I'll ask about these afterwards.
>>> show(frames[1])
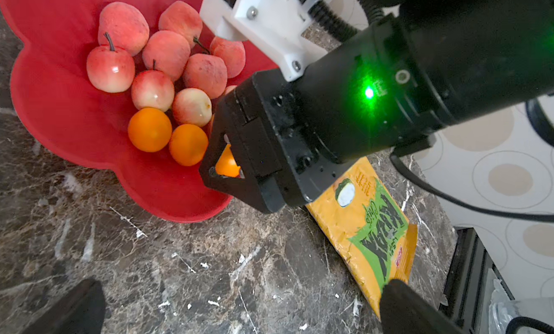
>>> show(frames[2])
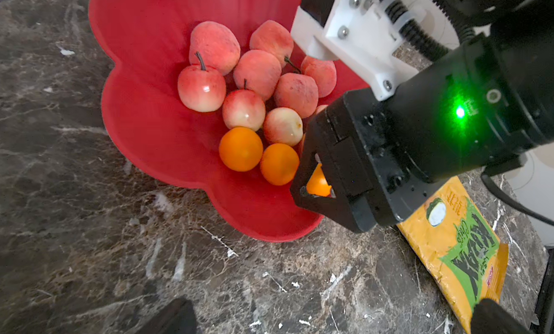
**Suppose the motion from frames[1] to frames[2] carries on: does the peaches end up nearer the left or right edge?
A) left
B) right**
B

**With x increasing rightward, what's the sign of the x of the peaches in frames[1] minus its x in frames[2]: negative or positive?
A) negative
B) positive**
A

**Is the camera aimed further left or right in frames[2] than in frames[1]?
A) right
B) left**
B

